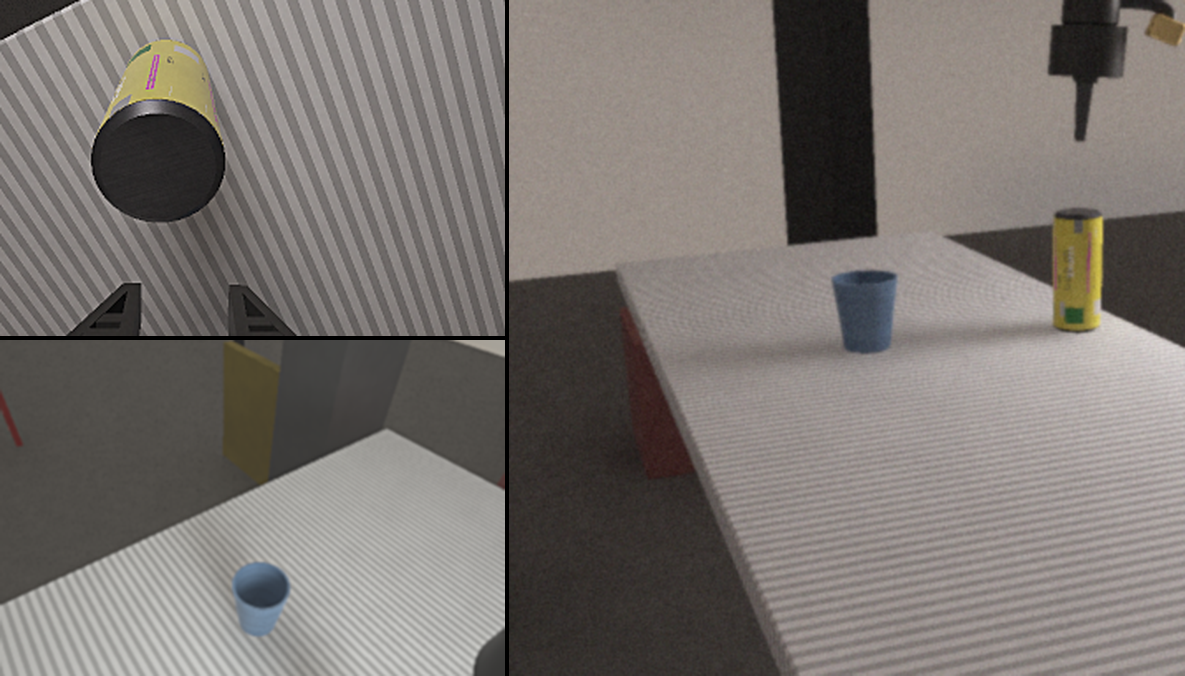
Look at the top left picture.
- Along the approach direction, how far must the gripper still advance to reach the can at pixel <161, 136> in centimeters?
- Approximately 7.7 centimetres.
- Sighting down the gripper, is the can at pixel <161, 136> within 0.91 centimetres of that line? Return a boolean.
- false
